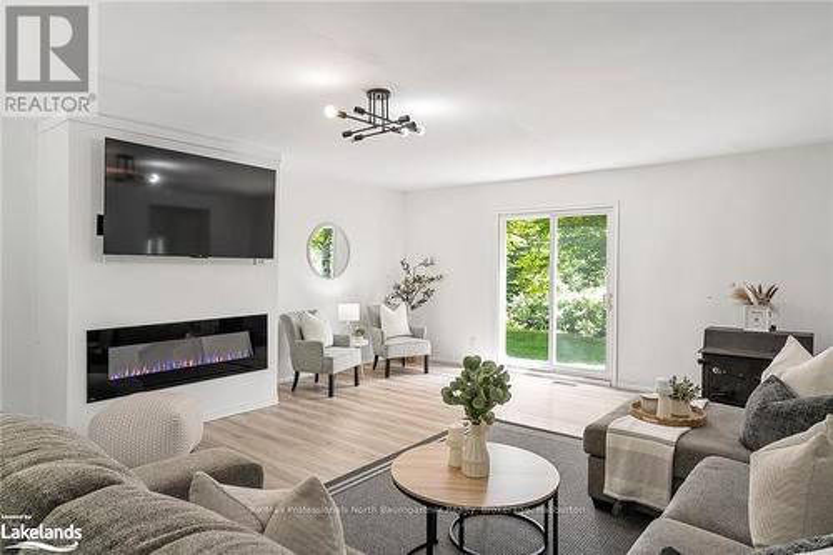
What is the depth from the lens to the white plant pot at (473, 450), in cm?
216.4
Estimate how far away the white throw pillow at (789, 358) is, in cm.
273.4
